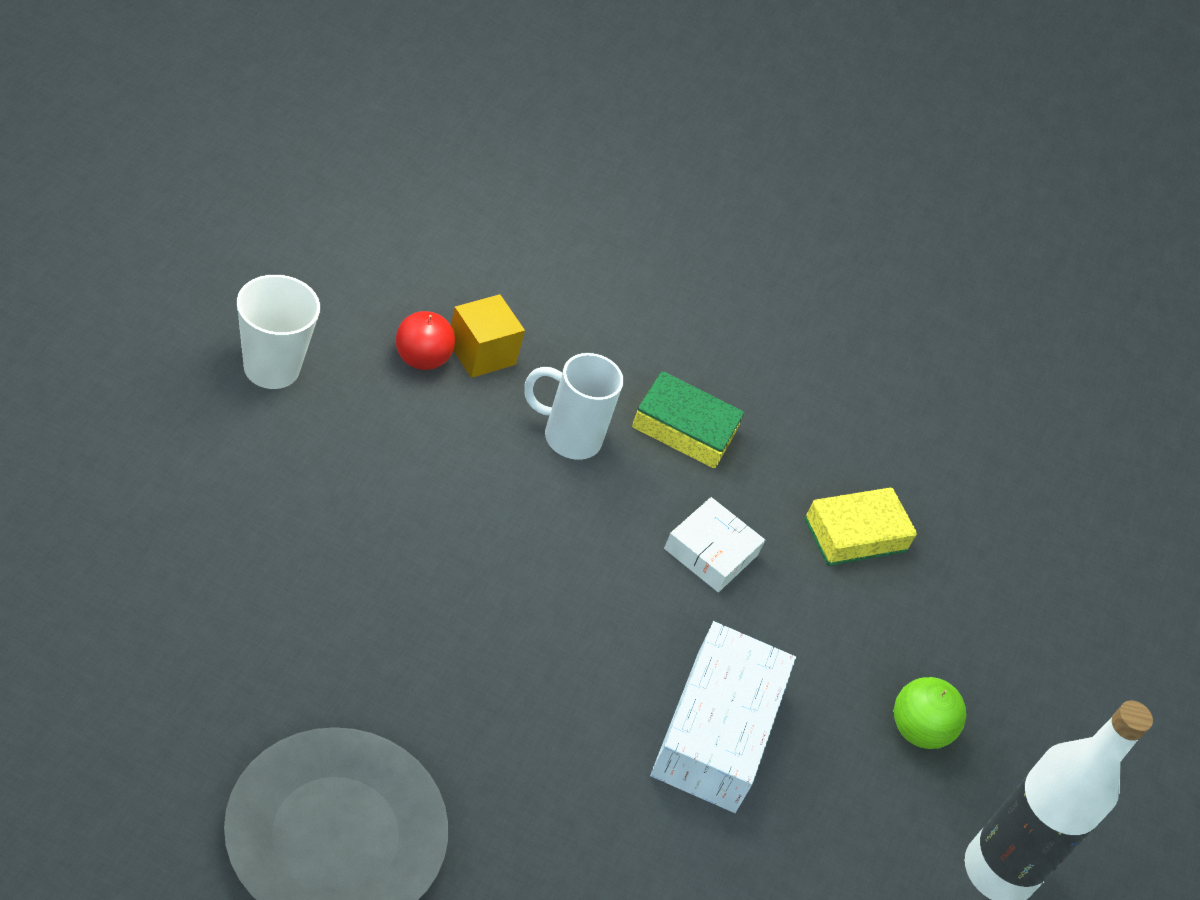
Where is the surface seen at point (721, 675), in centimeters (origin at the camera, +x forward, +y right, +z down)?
(171.4, 12.1, 22.5)

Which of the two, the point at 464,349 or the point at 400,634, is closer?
the point at 400,634

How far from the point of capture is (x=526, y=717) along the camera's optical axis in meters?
1.707

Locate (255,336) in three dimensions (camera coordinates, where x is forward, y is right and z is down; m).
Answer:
(1.824, -0.365, -0.120)

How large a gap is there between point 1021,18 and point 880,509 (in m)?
1.115

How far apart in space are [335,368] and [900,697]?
0.718 metres

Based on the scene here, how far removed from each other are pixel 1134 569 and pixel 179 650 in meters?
1.087

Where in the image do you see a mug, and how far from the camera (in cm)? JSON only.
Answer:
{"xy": [579, 404], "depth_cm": 186.1}

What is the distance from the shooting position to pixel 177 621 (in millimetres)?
1689

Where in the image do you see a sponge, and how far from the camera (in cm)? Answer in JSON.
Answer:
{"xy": [860, 526], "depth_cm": 191.0}

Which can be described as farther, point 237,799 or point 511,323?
point 511,323

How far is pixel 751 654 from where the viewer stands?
1738mm

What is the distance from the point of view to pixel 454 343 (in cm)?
195.0

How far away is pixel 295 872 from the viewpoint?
5.082 feet

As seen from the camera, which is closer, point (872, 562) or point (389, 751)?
point (389, 751)

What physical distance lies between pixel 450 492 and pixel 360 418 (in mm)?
136

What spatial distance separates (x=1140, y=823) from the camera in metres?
1.786

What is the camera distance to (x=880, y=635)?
6.125 feet

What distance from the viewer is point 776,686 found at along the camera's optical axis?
1.720 meters
